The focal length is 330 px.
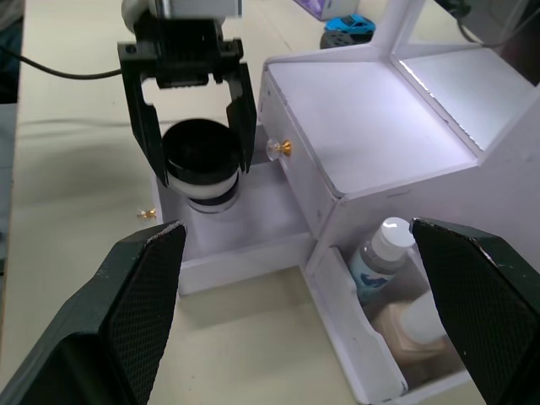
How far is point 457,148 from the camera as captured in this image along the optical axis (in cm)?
25.9

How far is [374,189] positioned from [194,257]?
0.17 metres

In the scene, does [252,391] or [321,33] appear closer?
[252,391]

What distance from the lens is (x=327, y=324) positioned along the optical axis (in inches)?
10.71

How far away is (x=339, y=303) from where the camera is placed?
255 millimetres

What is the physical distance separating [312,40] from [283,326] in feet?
1.63

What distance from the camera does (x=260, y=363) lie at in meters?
0.26

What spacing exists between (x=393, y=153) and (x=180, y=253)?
0.20 meters

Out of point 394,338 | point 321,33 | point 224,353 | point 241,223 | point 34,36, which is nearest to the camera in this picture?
point 394,338

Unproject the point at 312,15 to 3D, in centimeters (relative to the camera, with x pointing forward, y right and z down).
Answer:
(63.8, 8.0, -35.5)

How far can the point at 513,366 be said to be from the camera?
6.2 cm

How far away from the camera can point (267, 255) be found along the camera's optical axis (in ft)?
0.89

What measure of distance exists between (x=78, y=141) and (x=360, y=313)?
1.109 ft

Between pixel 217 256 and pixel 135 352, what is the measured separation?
186 millimetres

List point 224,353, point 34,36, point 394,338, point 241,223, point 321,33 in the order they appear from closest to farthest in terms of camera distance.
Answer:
point 394,338
point 224,353
point 241,223
point 34,36
point 321,33

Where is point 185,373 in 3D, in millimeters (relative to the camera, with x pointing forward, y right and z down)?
(245, -64, 129)

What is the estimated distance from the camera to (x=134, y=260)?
0.225 feet

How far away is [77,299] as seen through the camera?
0.199 ft

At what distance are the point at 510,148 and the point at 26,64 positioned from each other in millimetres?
545

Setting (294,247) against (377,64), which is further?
(377,64)

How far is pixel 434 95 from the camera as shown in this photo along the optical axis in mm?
293

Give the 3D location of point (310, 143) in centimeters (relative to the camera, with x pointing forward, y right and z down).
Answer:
(24.1, 2.8, -4.0)

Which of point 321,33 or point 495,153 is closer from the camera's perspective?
point 495,153
